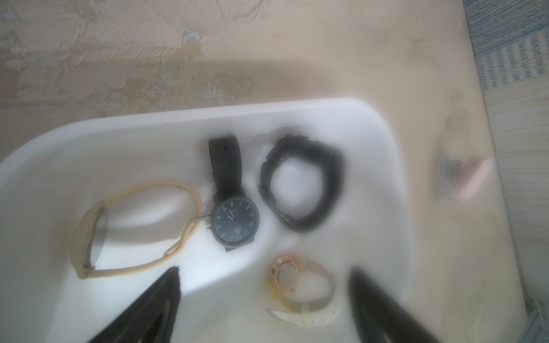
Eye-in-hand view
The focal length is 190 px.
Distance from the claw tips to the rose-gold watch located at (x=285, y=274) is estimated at 3.8 inches.
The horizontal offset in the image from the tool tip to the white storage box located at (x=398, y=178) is 4.4 inches right.
